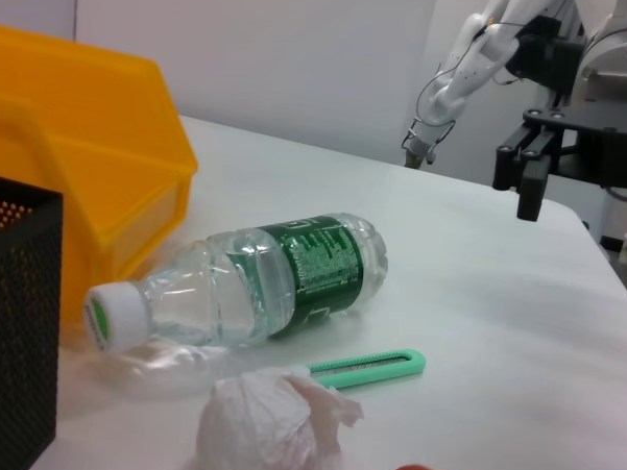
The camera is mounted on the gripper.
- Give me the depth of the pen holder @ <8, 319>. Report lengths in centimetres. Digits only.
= 21.0
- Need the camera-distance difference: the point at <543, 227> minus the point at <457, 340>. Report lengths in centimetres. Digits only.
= 22.6
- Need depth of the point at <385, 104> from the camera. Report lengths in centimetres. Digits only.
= 75.1
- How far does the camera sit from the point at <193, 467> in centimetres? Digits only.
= 25.6
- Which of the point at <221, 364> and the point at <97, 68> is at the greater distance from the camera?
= point at <97, 68>
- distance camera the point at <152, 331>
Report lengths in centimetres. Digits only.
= 29.3
